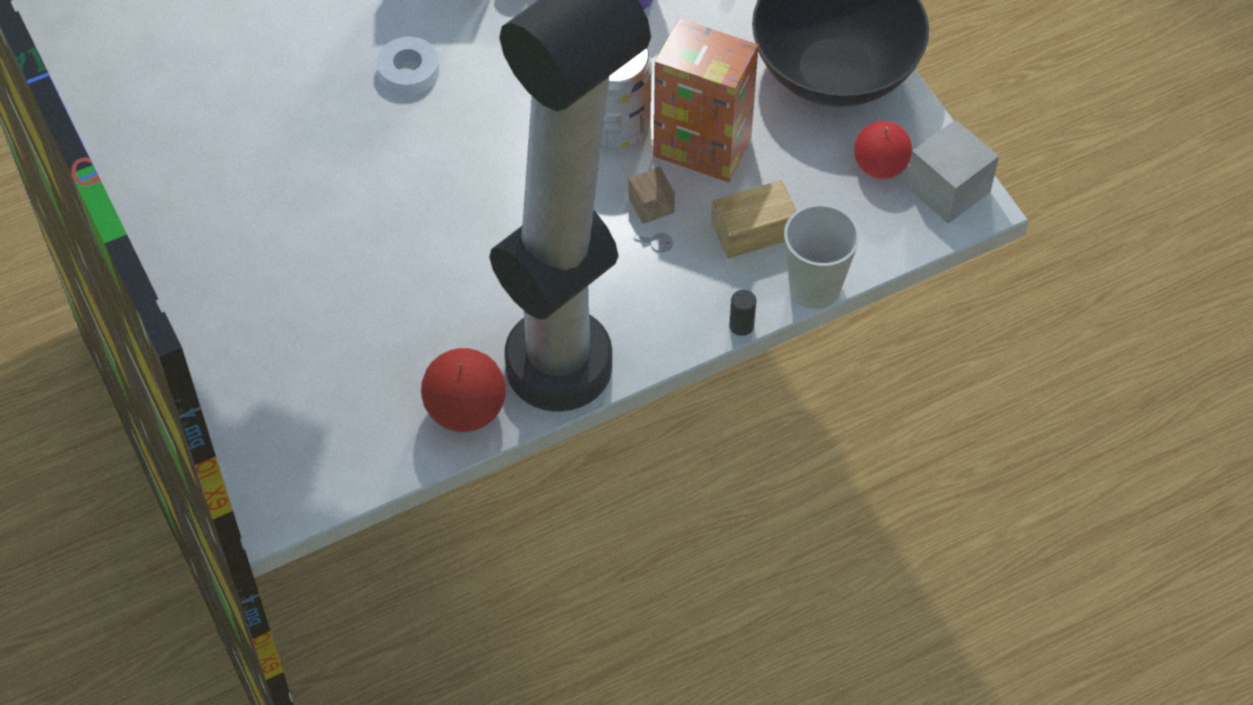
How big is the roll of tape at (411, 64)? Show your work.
True size: about 6.6 cm
Opposite edges: (377, 70), (438, 61)
Size in the image = sqrt((438 - 377)^2 + (70 - 61)^2) = 62 px
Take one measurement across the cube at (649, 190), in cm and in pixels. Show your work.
True size: about 5.0 cm
Opposite edges: (643, 173), (659, 217)
Size in the image = sqrt((659 - 643)^2 + (217 - 173)^2) = 47 px
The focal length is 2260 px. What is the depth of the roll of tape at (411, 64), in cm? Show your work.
Depth = focal length * true size / size in the image = 2260 * 6.6 / 62 = 240.6 cm
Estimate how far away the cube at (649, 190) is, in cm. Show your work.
Depth = focal length * true size / size in the image = 2260 * 5.0 / 47 = 240.4 cm
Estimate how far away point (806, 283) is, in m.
2.276
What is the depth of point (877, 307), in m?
3.352
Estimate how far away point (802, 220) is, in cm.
228.3
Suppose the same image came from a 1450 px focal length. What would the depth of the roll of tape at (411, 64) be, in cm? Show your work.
Depth = focal length * true size / size in the image = 1450 * 6.6 / 62 = 154.4 cm
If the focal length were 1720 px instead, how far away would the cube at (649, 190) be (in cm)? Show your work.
Depth = focal length * true size / size in the image = 1720 * 5.0 / 47 = 183.0 cm
